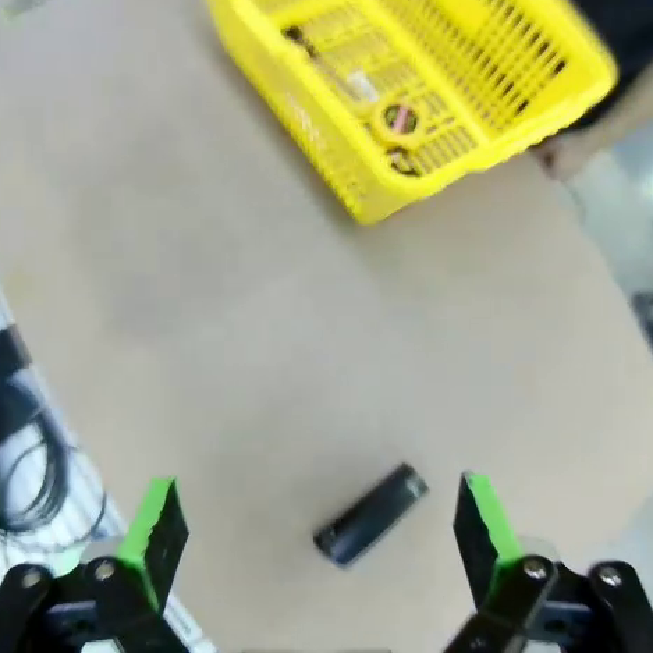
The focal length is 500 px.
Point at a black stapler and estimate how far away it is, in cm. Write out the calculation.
Pixel: (372, 514)
Endpoints: (324, 555), (421, 477)
Span in the image = √((421 − 324)² + (555 − 477)²) = 124 px
Real span ≈ 11.4 cm
Distance from the camera = focal length × real span ÷ span in the image = 500 × 11.4 ÷ 124 = 46.0 cm
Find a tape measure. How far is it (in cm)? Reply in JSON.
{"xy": [397, 120], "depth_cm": 49.9}
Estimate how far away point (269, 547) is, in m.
0.459
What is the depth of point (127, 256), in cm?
48.2
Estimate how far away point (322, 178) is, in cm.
50.8
